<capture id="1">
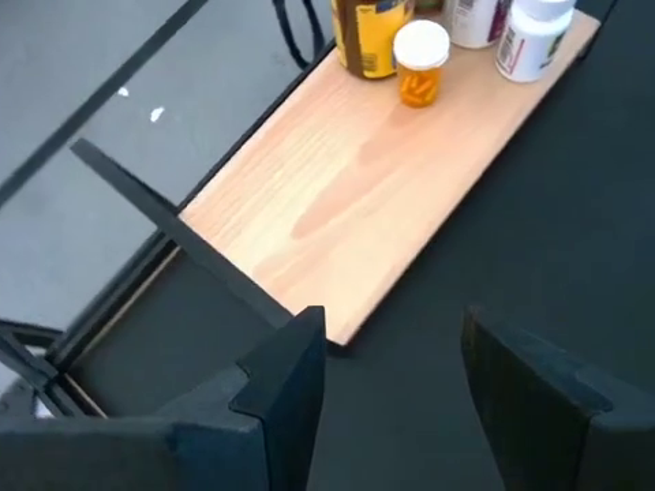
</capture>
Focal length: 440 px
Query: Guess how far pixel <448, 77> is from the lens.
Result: roughly 41.9cm
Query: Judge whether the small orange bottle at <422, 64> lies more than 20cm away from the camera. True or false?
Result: true
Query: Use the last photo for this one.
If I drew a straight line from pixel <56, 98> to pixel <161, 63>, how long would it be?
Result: roughly 40.8cm
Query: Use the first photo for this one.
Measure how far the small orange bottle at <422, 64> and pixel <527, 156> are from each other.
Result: roughly 15.4cm
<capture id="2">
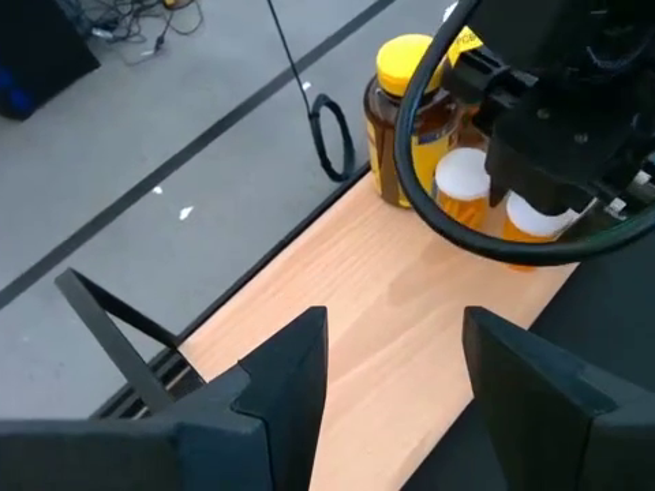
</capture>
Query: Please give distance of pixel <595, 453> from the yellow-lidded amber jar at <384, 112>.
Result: roughly 28.9cm
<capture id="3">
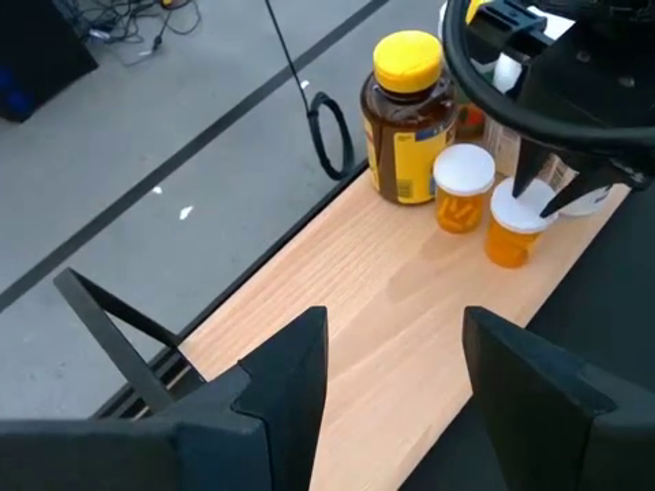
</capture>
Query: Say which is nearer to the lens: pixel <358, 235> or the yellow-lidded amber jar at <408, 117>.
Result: the yellow-lidded amber jar at <408, 117>
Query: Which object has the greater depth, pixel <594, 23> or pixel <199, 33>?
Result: pixel <199, 33>
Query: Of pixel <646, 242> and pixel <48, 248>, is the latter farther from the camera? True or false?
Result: true
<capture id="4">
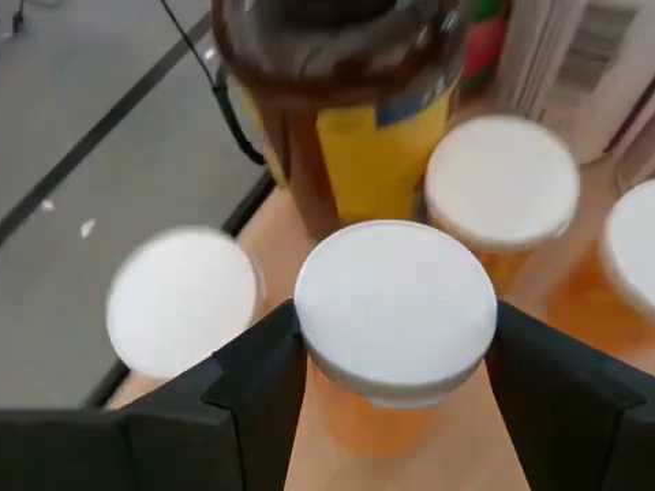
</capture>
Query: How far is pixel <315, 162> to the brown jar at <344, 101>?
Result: roughly 3.0cm
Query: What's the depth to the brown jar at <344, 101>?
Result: roughly 11.5cm
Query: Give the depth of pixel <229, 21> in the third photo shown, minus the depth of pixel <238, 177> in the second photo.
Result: 50.3cm
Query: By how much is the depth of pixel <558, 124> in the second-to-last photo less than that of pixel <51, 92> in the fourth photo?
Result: 143.2cm
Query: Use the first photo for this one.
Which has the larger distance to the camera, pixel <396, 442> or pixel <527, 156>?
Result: pixel <527, 156>
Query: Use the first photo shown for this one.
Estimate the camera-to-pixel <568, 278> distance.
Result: roughly 39.0cm
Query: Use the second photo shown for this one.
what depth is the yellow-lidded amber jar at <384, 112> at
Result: roughly 31.5cm
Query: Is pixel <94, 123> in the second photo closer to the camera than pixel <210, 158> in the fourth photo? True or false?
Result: false
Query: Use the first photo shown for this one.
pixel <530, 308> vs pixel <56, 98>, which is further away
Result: pixel <56, 98>
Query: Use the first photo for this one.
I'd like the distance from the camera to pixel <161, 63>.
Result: roughly 162.6cm
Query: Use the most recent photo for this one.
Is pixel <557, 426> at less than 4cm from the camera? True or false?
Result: false
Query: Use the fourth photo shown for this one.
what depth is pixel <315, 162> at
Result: roughly 14.1cm
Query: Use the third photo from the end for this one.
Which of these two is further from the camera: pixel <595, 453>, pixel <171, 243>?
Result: pixel <171, 243>
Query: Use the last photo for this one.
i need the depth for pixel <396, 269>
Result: roughly 10.0cm
